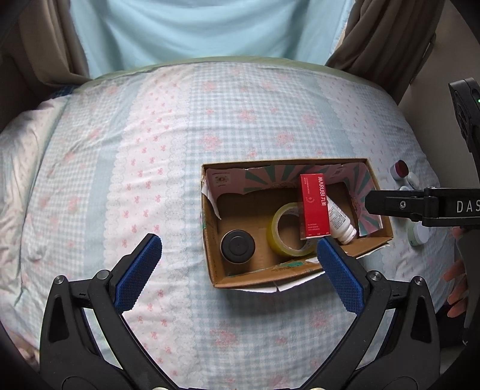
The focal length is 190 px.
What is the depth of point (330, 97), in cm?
51.7
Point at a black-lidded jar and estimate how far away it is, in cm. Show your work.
Position in the image: (238, 246)
Endpoints: (220, 246), (255, 246)
Span in pixels = 255 - 220 = 35 px
Physical span ~ 5.2 cm
Depth = focal length * physical span / span in pixels = 190 * 5.2 / 35 = 28.2 cm
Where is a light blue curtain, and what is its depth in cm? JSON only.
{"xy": [210, 30], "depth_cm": 62.3}
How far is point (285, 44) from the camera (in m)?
0.717
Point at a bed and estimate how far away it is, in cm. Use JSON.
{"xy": [150, 167], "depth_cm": 36.6}
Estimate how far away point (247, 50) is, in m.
0.743
